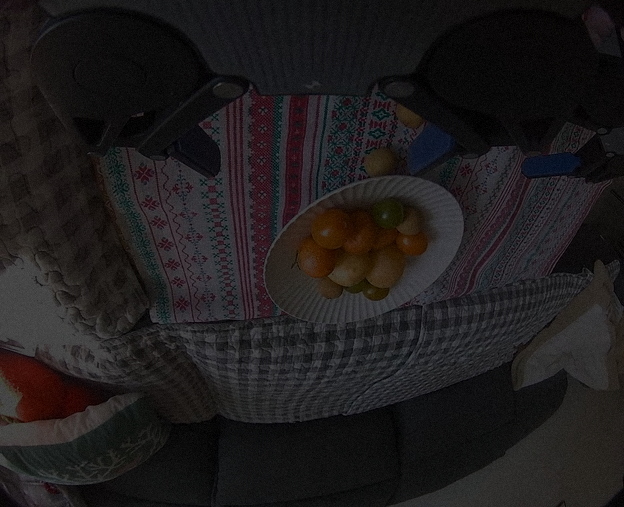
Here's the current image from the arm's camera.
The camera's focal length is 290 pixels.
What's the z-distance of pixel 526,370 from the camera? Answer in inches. Close to 34.5 inches.
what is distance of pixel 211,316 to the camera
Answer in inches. Pixel 211,316 sits about 12.3 inches away.
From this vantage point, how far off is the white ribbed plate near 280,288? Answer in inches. That's 11.4 inches.
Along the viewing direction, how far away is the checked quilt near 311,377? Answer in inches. 16.9 inches or so.
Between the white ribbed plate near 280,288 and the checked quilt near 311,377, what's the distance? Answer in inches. Straight line: 8.7 inches.
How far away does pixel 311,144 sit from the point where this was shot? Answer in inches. 8.9 inches, roughly.
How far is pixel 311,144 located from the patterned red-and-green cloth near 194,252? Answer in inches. About 6.1 inches apart.
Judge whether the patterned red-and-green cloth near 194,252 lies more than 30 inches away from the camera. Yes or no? No
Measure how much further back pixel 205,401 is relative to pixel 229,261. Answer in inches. About 11.5 inches.
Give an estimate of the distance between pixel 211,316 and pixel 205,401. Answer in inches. About 16.8 inches, straight-line.
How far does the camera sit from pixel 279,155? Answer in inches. Roughly 8.9 inches from the viewpoint.
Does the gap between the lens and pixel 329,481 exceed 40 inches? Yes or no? No
